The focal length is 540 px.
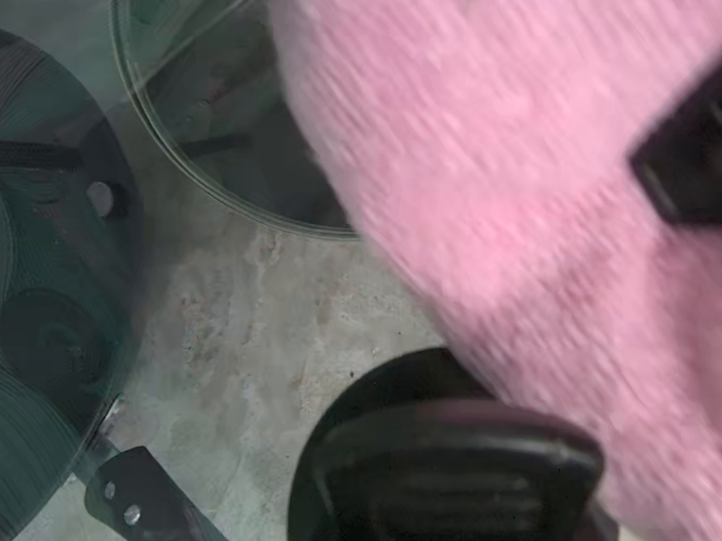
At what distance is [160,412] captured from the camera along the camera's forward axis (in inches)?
16.00

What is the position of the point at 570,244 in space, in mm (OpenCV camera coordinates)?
(34, -4, 84)

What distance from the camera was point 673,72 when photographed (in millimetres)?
69

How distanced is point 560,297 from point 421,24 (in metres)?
0.046

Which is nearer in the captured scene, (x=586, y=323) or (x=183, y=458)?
(x=586, y=323)

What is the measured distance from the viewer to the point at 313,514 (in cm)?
9.0

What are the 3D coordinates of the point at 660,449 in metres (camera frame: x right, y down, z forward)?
(0.046, 0.026, 0.081)

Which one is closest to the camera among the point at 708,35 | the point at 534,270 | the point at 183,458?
the point at 708,35

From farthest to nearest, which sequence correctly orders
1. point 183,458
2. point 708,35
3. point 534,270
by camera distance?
point 183,458
point 534,270
point 708,35

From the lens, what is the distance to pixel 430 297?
3.62 inches

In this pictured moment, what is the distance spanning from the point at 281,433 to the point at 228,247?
122 millimetres

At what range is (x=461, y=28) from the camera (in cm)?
7.3

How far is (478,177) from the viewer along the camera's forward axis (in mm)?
81

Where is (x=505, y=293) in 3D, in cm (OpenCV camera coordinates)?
(2.4, 0.4, 8.9)

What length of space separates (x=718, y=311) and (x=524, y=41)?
48 millimetres

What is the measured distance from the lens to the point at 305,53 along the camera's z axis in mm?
82

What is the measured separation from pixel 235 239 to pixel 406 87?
1.108 feet

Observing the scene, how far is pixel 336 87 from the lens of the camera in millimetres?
81

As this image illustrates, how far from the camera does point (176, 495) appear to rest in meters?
0.308

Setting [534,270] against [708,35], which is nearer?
[708,35]

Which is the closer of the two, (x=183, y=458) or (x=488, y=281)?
(x=488, y=281)

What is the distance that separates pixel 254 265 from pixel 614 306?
335mm

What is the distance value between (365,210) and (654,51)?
0.049 meters
